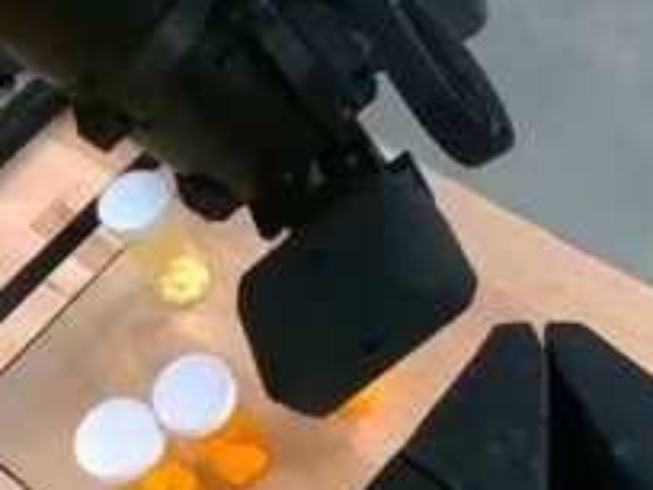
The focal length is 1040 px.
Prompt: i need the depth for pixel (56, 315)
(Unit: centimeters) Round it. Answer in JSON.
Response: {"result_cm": 46}

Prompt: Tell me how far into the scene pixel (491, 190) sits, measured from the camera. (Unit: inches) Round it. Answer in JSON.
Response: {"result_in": 64}

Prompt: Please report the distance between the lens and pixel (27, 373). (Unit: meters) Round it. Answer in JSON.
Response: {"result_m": 0.43}

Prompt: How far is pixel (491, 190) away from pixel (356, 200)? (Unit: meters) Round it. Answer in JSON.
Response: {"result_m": 1.36}

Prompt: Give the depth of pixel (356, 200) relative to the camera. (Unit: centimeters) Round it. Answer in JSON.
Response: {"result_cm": 28}

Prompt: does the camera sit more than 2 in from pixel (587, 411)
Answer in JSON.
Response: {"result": true}

